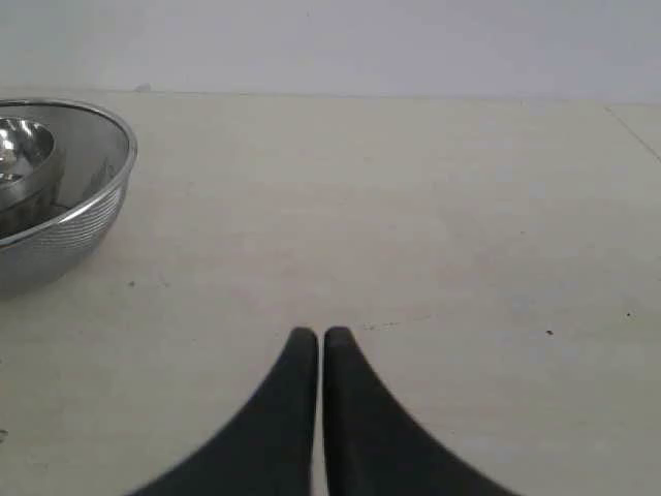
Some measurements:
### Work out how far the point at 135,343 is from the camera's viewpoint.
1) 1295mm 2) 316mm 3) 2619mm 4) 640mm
2)

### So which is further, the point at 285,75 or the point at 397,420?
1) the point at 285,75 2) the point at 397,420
1)

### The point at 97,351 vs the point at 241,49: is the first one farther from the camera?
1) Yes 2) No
2)

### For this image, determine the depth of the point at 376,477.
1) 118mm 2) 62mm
2)

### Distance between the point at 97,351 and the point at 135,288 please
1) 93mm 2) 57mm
2)

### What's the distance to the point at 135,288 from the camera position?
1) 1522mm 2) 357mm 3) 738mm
2)

